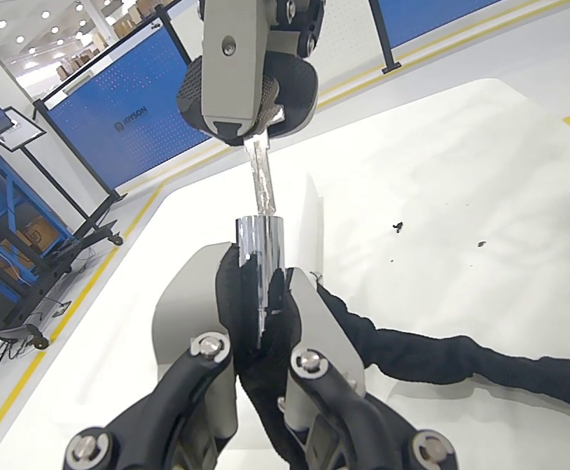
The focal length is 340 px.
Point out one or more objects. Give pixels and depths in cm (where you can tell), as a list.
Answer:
- black sleeved chain (535, 370)
- chrome lock (259, 243): 12.3 cm
- key (262, 177): 13.6 cm

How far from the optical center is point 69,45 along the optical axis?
403.2cm

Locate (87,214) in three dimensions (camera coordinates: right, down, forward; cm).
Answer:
(-203.9, -22.4, 337.1)

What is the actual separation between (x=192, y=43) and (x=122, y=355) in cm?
313.7

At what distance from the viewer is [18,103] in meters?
3.055

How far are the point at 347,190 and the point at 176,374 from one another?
37.5 centimetres

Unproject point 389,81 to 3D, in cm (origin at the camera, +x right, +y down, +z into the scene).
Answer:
(77.6, -113.7, 266.6)

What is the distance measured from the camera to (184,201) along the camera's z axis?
619mm

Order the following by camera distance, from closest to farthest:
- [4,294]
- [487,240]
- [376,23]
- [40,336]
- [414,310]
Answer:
[414,310] → [487,240] → [40,336] → [4,294] → [376,23]

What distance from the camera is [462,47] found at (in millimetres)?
2538

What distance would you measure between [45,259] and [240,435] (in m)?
2.923

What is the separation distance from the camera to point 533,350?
18.9 cm

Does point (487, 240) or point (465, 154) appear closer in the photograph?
point (487, 240)

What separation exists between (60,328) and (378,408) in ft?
7.782

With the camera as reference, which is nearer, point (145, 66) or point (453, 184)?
point (453, 184)

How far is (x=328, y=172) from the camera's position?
0.490 m

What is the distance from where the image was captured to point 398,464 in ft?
0.207

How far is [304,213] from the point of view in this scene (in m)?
0.357
